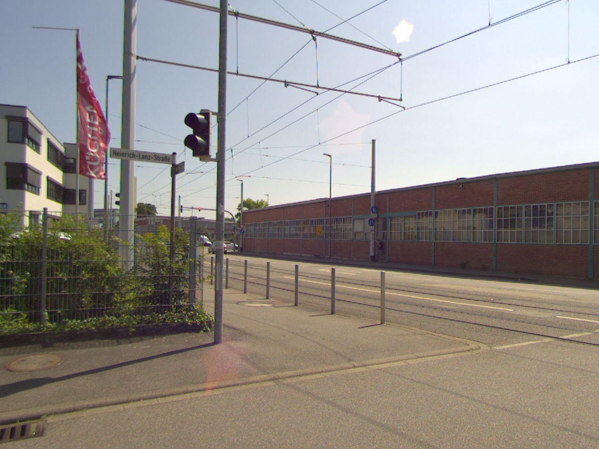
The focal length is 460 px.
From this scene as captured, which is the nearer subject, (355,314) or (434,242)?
(355,314)

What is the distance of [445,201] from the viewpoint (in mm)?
28945

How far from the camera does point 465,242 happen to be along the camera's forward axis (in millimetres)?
27317

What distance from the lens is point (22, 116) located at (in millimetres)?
35693

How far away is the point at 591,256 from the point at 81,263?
72.9ft

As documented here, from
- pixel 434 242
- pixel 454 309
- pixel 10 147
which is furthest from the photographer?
pixel 10 147

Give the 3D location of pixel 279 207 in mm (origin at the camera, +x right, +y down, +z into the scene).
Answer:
(-2291, -1851, 53120)

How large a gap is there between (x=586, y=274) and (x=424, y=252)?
10579 mm

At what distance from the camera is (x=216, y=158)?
6005 millimetres

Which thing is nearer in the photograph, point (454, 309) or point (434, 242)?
point (454, 309)

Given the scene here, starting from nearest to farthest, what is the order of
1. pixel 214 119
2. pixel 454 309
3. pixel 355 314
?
pixel 214 119, pixel 355 314, pixel 454 309

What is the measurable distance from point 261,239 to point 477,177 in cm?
3528

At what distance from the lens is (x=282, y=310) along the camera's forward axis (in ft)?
29.6

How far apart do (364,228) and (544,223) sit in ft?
51.2

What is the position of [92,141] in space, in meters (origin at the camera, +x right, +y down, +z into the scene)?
(-6.75, -2.59, 15.01)

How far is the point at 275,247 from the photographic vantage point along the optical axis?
5393cm

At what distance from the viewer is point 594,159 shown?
21.0 meters

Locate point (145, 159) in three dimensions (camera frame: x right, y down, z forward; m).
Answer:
(-2.36, -0.96, 7.03)

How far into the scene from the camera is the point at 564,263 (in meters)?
22.2

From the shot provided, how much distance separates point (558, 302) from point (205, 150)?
31.5 ft

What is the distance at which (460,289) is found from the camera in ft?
45.3

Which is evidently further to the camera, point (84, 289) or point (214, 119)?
point (84, 289)

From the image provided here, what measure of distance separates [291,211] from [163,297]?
43060mm
